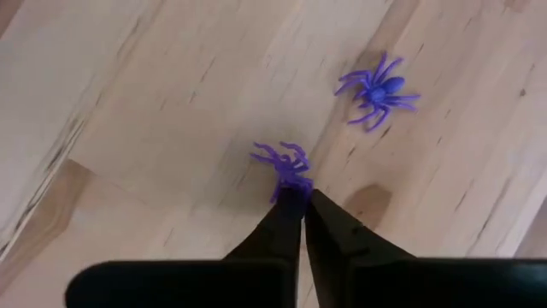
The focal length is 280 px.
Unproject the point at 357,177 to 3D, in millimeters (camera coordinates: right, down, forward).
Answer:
(30, 9, 105)

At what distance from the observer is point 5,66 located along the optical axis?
0.315 feet

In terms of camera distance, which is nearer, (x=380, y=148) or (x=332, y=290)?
(x=332, y=290)

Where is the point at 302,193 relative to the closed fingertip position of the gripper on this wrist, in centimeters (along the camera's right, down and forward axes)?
(-0.2, -0.4, -0.9)

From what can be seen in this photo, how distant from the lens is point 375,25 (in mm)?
104

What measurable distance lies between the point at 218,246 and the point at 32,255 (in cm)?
6.6

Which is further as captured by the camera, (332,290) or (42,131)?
(42,131)

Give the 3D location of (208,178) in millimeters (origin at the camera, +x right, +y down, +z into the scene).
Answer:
(-26, 9, 101)

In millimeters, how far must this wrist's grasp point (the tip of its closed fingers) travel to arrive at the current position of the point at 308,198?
14

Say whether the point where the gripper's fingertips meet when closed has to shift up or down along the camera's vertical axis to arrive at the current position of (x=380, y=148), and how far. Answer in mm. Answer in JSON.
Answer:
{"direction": "up", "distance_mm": 21}

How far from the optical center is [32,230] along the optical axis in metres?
0.097

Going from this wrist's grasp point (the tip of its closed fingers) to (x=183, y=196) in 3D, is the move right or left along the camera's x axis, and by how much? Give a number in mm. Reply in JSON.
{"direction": "left", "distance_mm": 45}

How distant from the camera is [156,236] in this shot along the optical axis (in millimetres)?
100

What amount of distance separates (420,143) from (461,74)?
0.105ft

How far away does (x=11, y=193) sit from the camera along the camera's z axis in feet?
0.316

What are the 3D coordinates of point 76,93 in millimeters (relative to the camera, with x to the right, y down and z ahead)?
(-72, -21, 97)

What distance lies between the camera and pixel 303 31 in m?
0.103

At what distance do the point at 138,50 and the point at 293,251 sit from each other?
0.289ft

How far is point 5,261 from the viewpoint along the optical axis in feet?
0.317

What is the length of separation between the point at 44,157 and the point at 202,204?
0.058 m

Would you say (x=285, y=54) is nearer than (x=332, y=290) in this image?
No

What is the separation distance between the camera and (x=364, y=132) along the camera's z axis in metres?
0.105

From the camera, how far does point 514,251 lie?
0.358 feet

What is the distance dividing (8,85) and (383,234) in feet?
0.478

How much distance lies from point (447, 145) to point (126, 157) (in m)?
0.121
